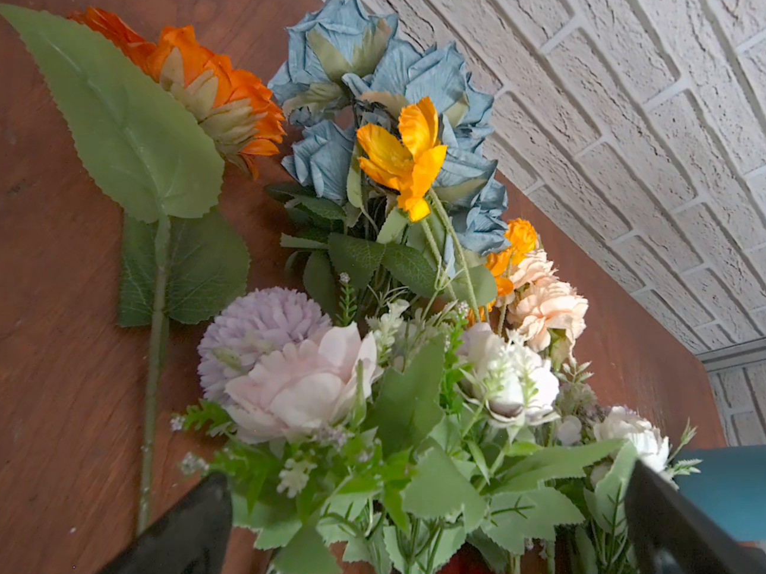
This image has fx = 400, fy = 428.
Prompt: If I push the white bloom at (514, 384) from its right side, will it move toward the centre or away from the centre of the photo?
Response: Toward the centre

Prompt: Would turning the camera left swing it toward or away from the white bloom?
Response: Away from

